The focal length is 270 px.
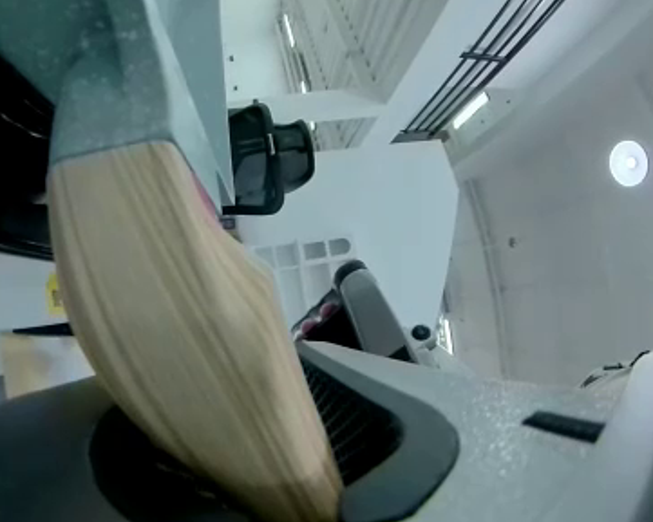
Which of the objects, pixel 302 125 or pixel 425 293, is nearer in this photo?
pixel 302 125

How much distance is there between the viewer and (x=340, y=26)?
10.214 ft

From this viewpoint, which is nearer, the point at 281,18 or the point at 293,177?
the point at 293,177

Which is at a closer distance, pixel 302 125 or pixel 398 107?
pixel 302 125

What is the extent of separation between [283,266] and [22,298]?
2962mm

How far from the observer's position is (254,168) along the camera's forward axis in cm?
105.7

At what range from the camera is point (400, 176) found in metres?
3.66

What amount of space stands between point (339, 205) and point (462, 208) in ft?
14.99

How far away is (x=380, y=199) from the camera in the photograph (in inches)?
141.20

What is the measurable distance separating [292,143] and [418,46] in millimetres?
1746

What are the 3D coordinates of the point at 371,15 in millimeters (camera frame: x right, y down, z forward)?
(691, -2918, 2546)

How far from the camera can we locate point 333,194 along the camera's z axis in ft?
11.20

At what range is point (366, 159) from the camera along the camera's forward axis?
11.558ft

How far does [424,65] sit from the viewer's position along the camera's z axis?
2017 millimetres

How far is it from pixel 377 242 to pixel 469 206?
408.2cm

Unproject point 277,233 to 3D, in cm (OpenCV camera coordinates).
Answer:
(-58.0, -32.0, 322.6)

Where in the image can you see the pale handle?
(181, 315)

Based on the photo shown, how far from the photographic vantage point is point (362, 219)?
3523 millimetres
